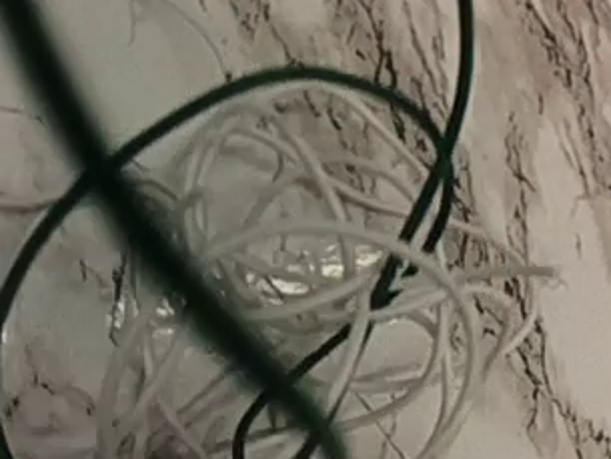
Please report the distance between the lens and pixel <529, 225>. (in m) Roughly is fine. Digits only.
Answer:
0.15
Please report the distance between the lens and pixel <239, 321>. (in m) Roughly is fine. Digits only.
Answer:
0.12
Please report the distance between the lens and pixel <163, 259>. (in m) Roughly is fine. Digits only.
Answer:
0.12
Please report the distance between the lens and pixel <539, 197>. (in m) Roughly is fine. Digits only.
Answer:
0.15
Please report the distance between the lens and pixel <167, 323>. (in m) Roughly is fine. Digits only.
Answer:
0.12
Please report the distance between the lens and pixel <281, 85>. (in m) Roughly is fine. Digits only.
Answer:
0.13
